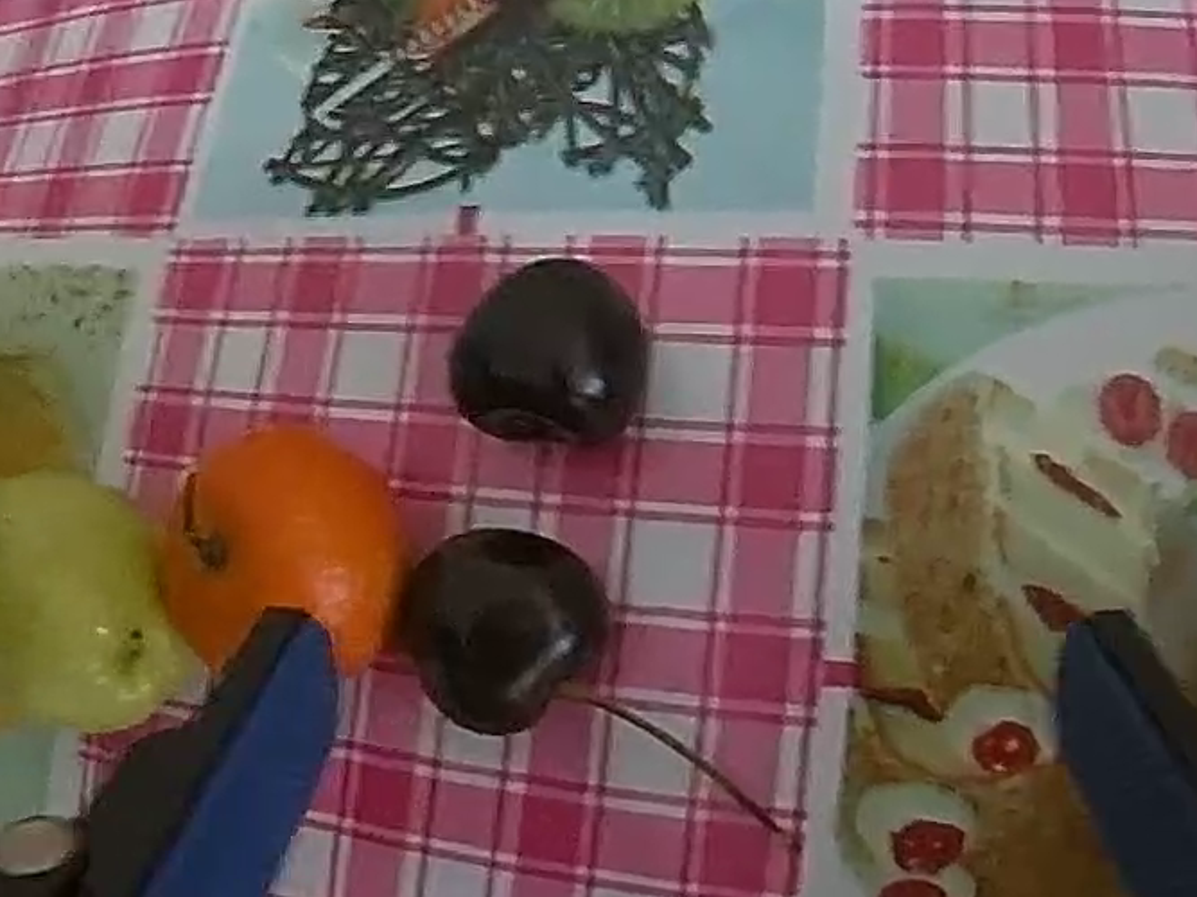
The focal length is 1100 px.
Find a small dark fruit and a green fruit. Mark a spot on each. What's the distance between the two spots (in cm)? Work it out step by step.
Small dark fruit: pixel (548, 350), depth ≈ 14.1 cm
Green fruit: pixel (49, 560), depth ≈ 13.0 cm
Difference in the image plane ≈ 7.5 cm
Depth difference = 14.1 - 13.0 = 1.1 cm
Distance = √(difference in the image plane² + depth difference²) = √(7.5² + 1.1²) = 7.6 cm
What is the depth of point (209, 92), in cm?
19.4
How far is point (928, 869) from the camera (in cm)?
12.7
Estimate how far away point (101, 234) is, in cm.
18.9
